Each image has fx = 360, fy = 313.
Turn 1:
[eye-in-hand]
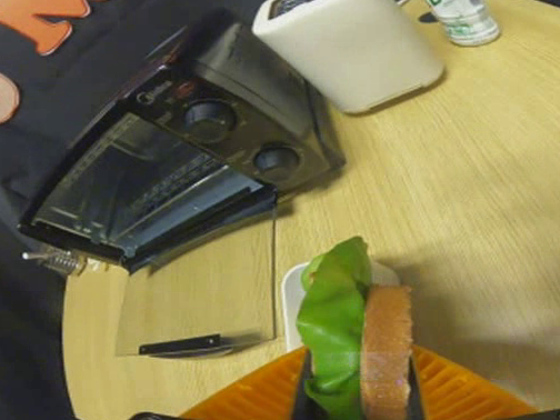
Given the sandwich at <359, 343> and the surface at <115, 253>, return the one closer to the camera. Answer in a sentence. In the depth comparison of the sandwich at <359, 343> and the surface at <115, 253>, the closer one is the sandwich at <359, 343>.
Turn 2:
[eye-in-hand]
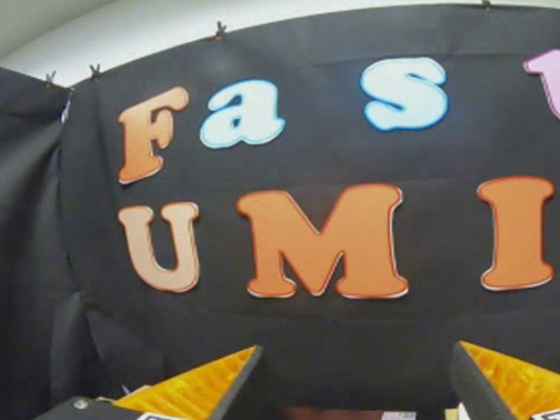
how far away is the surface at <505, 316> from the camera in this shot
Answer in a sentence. From where the picture was taken, the surface at <505, 316> is about 58.0 cm away.
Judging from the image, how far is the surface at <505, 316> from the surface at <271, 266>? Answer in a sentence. Measured point to point, the surface at <505, 316> and the surface at <271, 266> are 49.1 cm apart.
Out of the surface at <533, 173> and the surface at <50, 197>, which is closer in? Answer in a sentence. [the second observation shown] Of the surface at <533, 173> and the surface at <50, 197>, the one in front from the camera's view is the surface at <533, 173>.
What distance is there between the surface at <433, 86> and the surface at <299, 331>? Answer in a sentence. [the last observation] Going straight from the surface at <433, 86> to the surface at <299, 331> covers 64.4 cm.
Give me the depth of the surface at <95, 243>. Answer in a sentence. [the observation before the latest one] Judging by eye, the surface at <95, 243> is 45.6 cm from the camera.
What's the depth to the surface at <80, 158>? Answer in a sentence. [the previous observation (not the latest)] The distance from the camera to the surface at <80, 158> is 29.2 cm.
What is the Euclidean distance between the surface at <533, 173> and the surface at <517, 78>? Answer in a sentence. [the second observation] Measured in 3D, the distance from the surface at <533, 173> to the surface at <517, 78> is 23.4 cm.
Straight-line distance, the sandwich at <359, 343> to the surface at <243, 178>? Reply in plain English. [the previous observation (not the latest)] Straight-line distance, the sandwich at <359, 343> to the surface at <243, 178>: 27.7 cm.
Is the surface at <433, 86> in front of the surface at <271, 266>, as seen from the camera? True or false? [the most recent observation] true
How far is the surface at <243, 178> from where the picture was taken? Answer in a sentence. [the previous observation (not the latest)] From the lens, the surface at <243, 178> is about 36.1 cm away.
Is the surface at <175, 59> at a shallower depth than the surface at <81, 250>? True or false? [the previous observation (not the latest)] true
